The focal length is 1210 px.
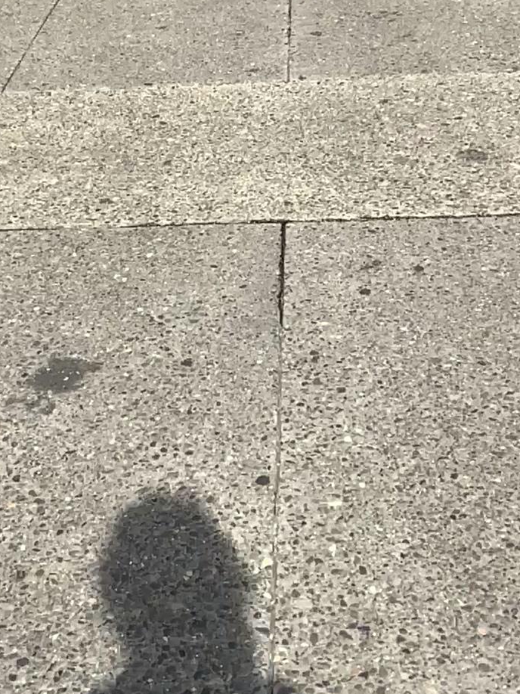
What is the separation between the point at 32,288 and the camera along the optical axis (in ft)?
10.6

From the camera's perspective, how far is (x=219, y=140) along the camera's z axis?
409 centimetres

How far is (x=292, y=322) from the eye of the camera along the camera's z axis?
3.01 meters

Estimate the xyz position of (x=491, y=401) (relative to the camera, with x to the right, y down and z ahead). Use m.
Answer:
(0.50, 0.12, 2.67)

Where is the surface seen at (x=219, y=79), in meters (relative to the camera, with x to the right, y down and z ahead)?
(-0.15, -1.03, 4.57)

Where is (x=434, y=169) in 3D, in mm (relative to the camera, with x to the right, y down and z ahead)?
(547, -552, 3756)

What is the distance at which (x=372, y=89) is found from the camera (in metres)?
4.37

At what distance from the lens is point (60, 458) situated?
257cm

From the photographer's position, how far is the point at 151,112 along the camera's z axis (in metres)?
4.35

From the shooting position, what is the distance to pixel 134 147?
409 centimetres

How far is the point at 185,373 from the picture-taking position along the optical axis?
2835 mm

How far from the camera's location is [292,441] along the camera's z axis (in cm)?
259
